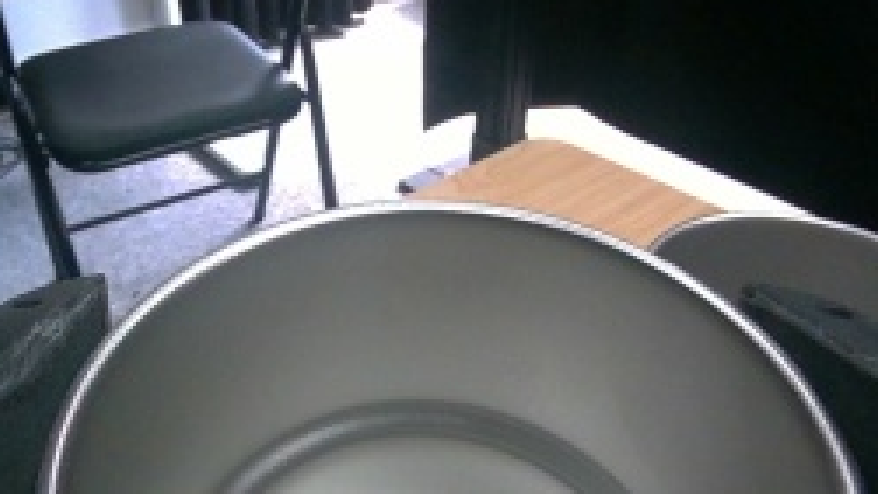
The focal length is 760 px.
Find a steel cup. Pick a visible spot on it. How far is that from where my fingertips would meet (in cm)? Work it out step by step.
Where the fingertips would meet: pixel (415, 341), depth ≈ 11.2 cm
Steel cup: pixel (445, 471), depth ≈ 10.4 cm
Ahead = object depth - fingertip depth = 10.4 - 11.2 = -0.8 cm
Right of the fingertips ≈ 0.4 cm
Down from the fingertips ≈ 1.7 cm
Distance = √(ahead² + right² + down²) = √((-0.8)² + 0.4² + 1.7²) = 1.9 cm
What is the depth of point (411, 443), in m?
0.104
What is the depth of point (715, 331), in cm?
8.3
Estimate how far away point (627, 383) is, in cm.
9.2
